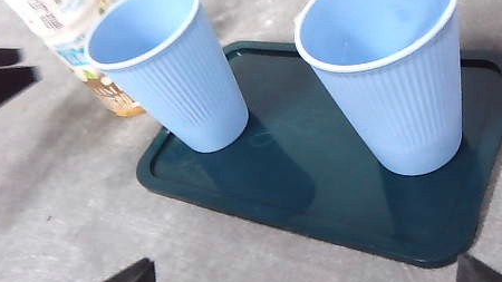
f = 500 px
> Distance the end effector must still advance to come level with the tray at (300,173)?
about 0.219 m
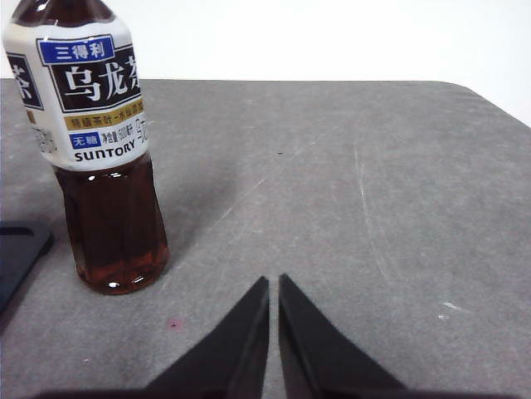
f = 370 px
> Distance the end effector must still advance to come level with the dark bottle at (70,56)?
about 0.083 m
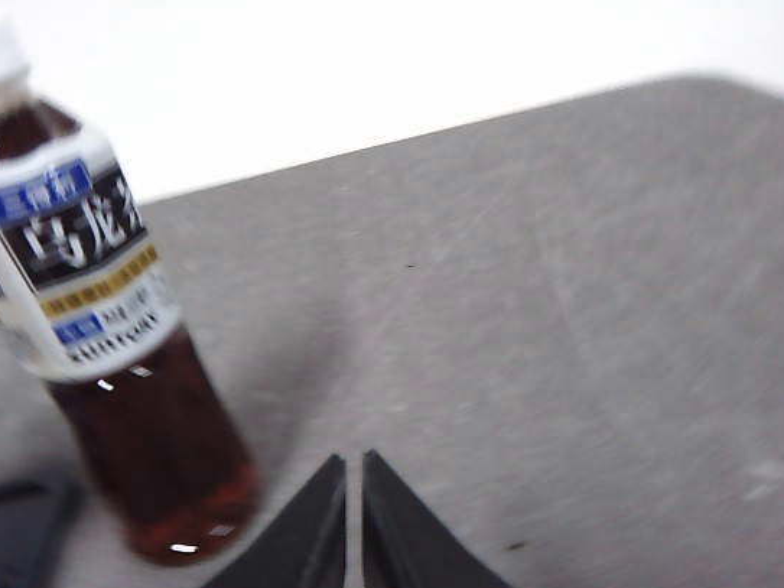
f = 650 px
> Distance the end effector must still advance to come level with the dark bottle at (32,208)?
about 0.089 m
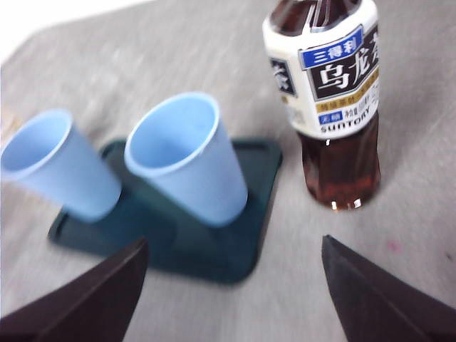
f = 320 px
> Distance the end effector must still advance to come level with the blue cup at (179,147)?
about 0.198 m
